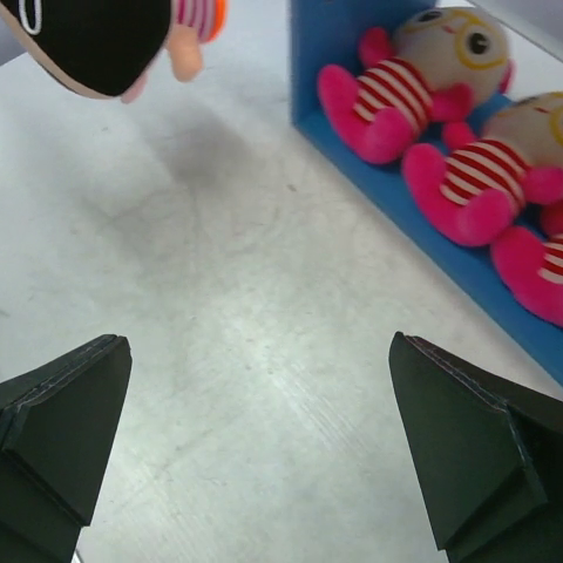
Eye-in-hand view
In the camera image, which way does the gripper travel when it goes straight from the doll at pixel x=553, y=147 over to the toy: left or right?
left
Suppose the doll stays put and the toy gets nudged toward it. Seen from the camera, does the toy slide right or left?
right
